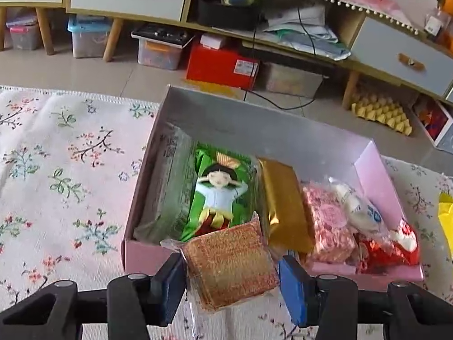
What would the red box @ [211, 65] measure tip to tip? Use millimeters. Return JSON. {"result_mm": 222}
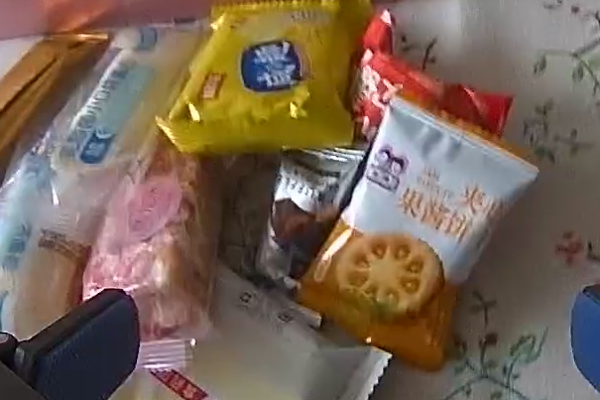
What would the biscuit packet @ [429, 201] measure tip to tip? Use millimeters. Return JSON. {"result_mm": 72}
